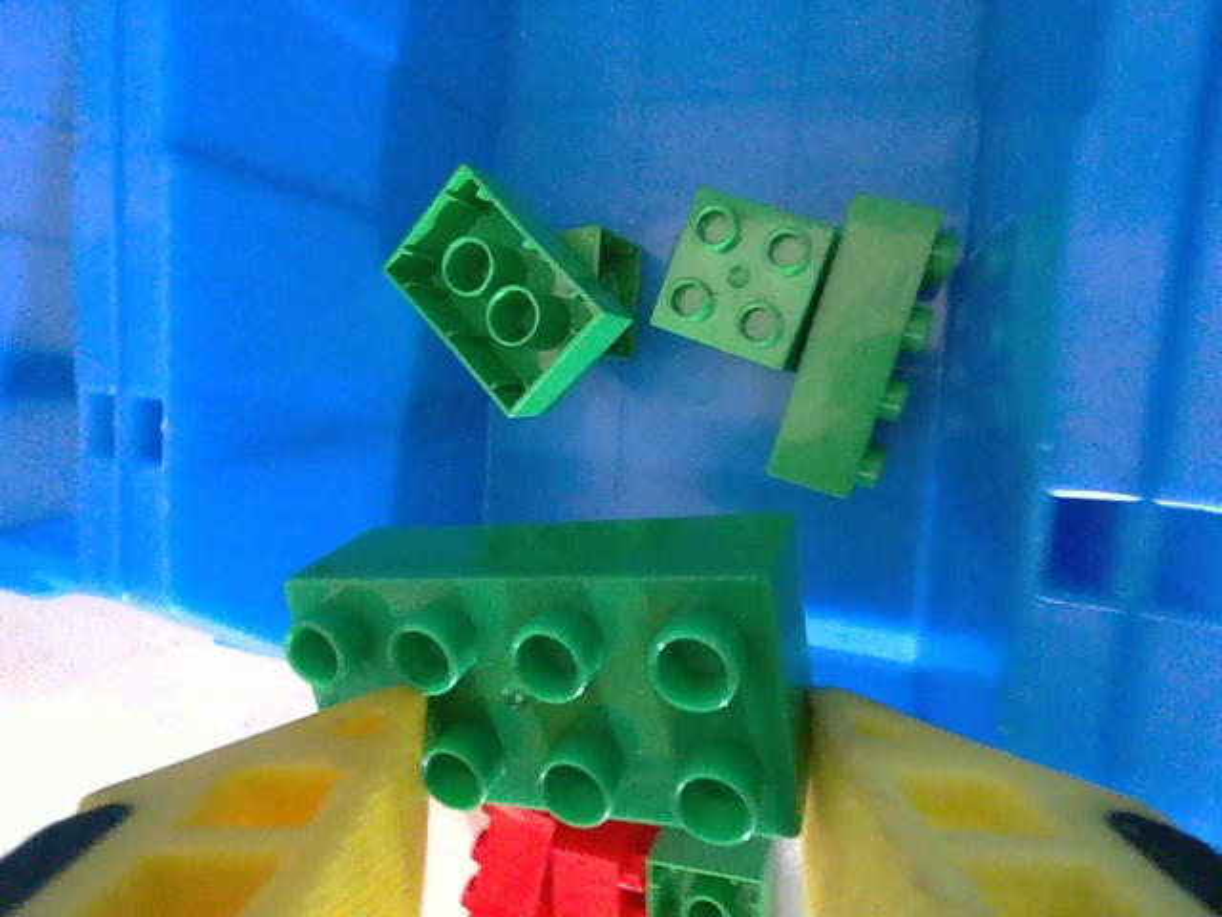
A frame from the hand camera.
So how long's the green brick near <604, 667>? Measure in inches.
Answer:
Best guess, 2.4 in.
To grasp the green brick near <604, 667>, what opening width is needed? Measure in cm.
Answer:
That'd be about 3.5 cm.
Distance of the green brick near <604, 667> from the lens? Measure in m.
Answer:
Depth: 0.085 m.
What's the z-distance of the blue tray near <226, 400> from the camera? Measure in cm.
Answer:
13.8 cm or so.
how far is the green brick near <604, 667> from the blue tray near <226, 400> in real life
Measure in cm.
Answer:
~9.4 cm
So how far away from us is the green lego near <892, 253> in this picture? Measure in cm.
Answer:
Roughly 15.6 cm.
